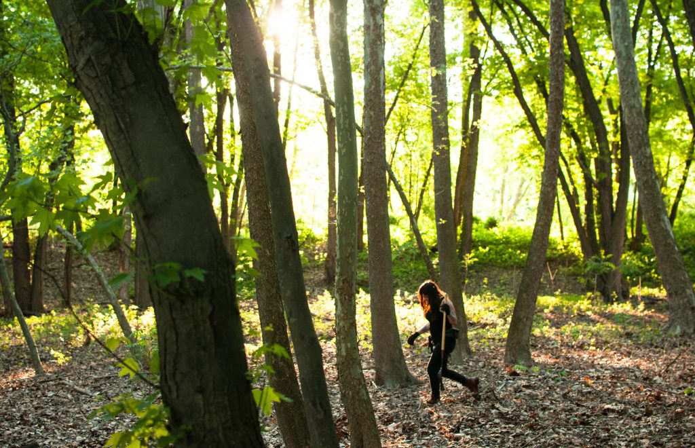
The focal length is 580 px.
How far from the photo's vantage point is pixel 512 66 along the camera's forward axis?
15.1 m

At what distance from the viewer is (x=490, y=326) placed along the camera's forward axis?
44.3ft

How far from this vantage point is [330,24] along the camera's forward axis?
5.08 meters

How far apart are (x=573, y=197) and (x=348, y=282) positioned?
15.2 m

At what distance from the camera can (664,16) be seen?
17562 mm

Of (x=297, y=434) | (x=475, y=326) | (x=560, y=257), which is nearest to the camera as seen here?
(x=297, y=434)

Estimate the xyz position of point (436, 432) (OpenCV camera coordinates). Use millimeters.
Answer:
(1008, 2376, 6652)

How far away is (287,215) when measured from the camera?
11.6ft

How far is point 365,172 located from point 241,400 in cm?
607

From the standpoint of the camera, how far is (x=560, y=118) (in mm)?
9039

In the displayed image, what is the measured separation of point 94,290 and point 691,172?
1041 inches

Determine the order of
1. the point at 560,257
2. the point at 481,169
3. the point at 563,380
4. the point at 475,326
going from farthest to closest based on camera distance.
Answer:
1. the point at 481,169
2. the point at 560,257
3. the point at 475,326
4. the point at 563,380

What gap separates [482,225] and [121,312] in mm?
23359

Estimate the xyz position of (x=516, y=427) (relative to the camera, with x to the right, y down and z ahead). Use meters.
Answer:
(1.87, 2.25, 6.46)

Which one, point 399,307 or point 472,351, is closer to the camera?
point 472,351

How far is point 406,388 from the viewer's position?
8.48 m

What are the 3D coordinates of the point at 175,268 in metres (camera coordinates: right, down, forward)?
(-0.62, 0.16, 2.11)

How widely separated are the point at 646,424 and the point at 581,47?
1445 cm

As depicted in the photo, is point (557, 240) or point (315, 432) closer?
point (315, 432)

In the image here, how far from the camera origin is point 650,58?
1817 cm

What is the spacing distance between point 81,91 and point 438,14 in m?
8.46

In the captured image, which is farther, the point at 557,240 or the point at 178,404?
the point at 557,240

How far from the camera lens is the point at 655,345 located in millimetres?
10219
